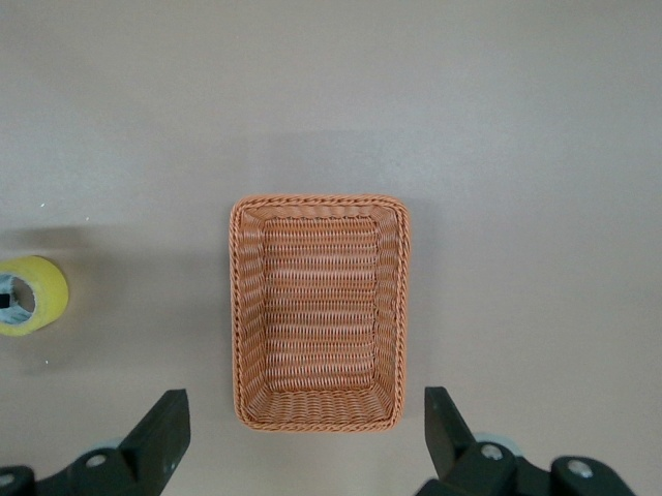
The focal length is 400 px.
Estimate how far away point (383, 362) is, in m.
0.609
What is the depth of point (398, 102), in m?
0.574
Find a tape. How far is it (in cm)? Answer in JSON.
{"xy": [42, 278], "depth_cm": 58.5}
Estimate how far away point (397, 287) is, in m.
0.554
